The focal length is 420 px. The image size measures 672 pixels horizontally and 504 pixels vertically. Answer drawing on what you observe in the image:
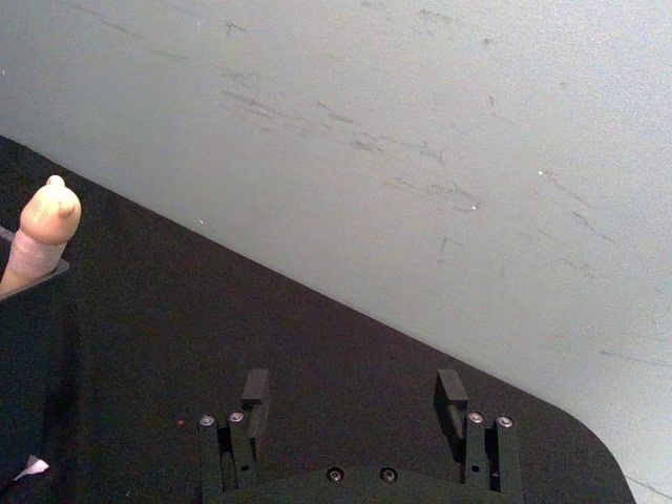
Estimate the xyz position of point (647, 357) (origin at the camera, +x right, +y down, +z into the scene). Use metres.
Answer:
(0.296, 0.099, 0.386)

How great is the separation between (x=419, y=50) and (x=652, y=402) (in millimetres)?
401

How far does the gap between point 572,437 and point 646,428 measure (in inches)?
3.70

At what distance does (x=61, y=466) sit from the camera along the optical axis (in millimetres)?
227

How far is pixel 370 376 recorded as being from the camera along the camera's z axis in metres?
0.366

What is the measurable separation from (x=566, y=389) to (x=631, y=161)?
0.233m

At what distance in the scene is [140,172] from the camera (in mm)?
475

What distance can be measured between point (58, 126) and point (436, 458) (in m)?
0.536

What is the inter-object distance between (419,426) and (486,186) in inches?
8.54

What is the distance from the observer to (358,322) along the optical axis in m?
0.424

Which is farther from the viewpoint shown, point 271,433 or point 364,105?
point 364,105

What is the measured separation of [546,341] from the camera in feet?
1.344

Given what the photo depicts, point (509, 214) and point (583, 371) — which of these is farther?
point (583, 371)

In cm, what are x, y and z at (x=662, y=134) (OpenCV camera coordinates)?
(25.8, -9.2, 32.2)

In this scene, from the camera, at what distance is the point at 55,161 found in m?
0.503

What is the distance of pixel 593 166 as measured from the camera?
343 millimetres

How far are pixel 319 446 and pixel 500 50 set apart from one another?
33.8cm

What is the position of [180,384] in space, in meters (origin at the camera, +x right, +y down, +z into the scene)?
(-0.110, 0.095, 0.295)

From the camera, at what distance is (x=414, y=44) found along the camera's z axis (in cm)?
34.9

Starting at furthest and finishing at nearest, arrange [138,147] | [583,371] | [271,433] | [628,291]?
[138,147] → [583,371] → [628,291] → [271,433]

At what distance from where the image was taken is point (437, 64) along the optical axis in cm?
34.9

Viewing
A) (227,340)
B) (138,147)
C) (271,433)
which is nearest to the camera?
(271,433)

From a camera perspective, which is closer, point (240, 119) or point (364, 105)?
point (364, 105)
